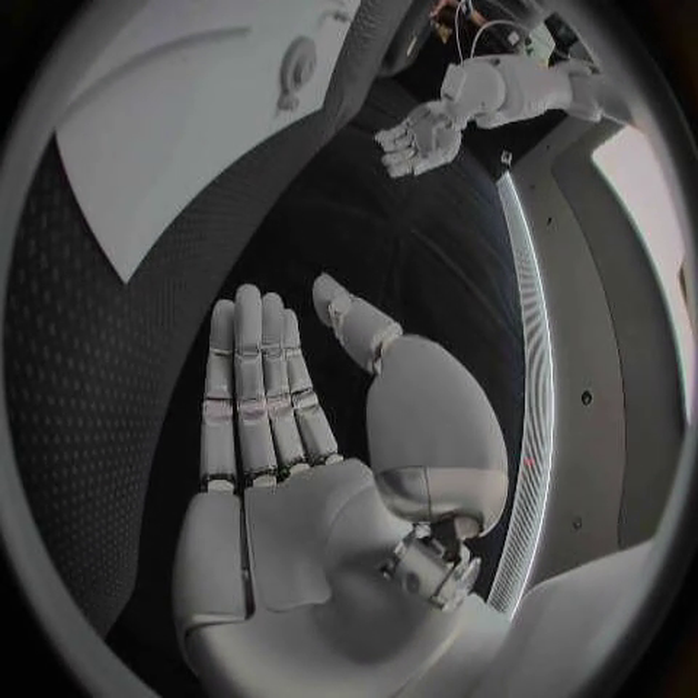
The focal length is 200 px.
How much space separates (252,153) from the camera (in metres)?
0.173

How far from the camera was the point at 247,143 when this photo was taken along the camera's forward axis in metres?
0.152
